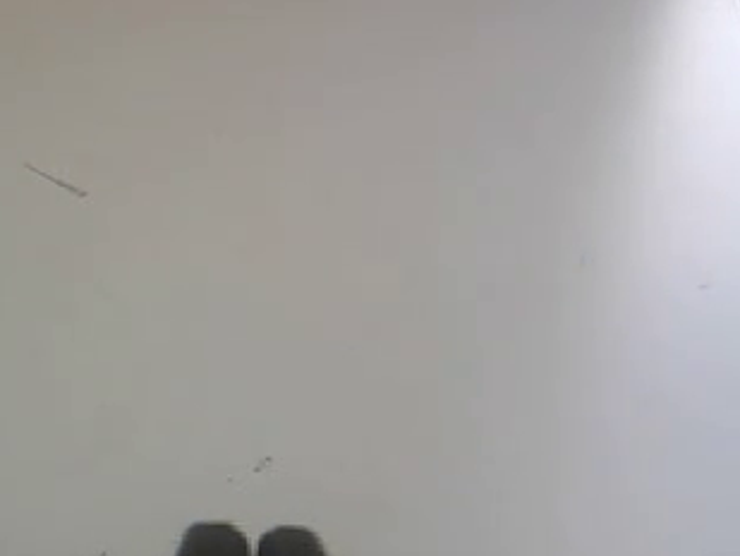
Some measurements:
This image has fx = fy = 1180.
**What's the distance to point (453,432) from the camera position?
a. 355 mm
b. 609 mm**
a.

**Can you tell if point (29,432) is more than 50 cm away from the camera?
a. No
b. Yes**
a.

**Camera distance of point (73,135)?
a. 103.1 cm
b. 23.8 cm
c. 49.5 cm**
c.

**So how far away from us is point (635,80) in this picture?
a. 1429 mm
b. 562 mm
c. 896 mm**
b.

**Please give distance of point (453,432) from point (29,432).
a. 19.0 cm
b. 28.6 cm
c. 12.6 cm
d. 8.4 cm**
c.

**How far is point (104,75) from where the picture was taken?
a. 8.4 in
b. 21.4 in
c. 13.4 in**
b.

